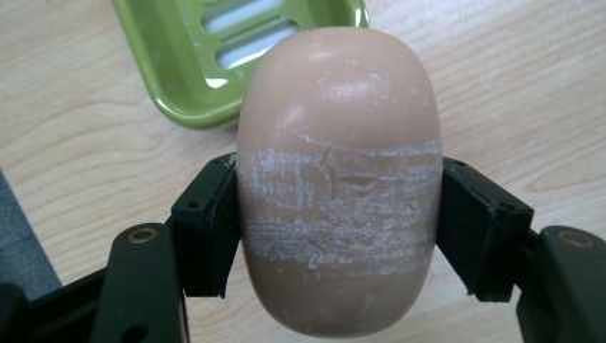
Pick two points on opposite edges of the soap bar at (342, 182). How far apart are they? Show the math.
Physical size ≈ 4.8 cm
Opposite edges: (237, 182), (439, 182)
Size in the image = 439 − 237 = 202 px
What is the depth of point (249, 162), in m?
0.07
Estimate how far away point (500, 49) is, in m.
0.14
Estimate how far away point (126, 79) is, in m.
0.16
